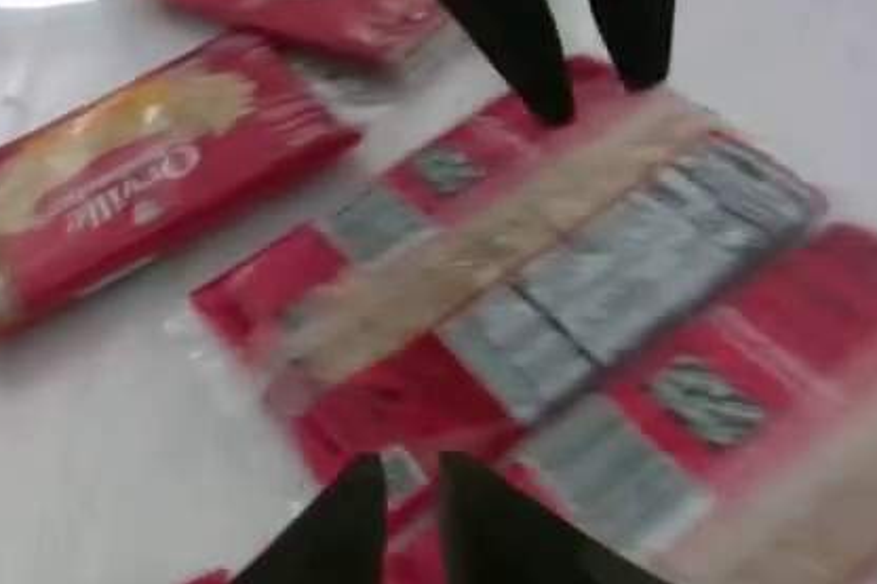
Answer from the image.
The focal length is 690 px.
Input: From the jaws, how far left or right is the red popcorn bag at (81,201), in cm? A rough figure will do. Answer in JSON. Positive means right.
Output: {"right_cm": -10}
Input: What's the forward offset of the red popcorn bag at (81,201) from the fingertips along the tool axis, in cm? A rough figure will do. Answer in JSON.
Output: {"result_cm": 15}
